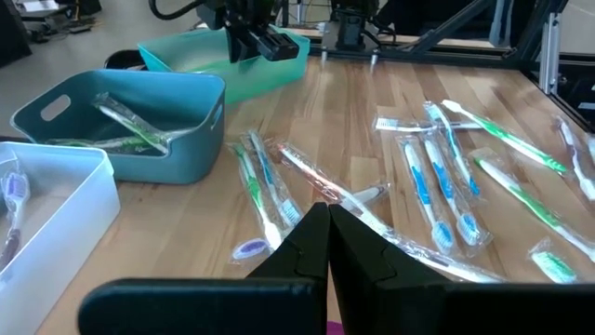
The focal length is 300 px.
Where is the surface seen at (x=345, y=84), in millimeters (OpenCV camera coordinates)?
(86, -161, 565)

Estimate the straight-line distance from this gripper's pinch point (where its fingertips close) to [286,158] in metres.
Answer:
0.28

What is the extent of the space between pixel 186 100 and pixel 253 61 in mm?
135

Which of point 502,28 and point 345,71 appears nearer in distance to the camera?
point 345,71

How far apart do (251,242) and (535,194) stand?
335 mm

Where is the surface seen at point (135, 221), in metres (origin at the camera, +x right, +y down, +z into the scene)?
(-0.169, 0.053, 0.309)

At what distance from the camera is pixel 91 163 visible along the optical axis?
29.7 centimetres

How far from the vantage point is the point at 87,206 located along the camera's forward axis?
26.4 cm

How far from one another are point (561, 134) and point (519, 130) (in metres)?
0.06

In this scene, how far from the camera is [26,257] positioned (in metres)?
0.21

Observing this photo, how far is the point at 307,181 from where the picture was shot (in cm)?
36.0

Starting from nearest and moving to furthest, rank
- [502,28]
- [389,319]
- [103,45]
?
1. [389,319]
2. [502,28]
3. [103,45]

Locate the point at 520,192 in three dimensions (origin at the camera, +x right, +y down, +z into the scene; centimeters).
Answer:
(25.6, 2.6, 34.6)

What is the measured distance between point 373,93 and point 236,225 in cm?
35.9

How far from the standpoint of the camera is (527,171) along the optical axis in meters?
0.38

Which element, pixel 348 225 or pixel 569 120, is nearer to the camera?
pixel 348 225

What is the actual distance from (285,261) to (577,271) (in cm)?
34.3

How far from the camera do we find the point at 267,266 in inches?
2.50

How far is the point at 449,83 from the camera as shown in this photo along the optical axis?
1.896 ft

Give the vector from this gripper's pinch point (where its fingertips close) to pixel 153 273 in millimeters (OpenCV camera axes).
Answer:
(-139, 72, 156)

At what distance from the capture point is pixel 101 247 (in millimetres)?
284

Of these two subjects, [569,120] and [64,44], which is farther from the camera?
[64,44]

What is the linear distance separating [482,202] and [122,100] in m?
0.48

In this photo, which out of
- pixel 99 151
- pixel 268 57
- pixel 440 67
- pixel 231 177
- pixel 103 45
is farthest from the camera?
pixel 103 45

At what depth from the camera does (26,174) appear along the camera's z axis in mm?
310

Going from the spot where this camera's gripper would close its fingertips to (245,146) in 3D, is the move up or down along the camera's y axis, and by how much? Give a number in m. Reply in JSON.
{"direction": "up", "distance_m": 0.050}

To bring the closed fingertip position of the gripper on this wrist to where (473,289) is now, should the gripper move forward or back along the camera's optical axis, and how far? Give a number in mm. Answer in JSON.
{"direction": "back", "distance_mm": 75}
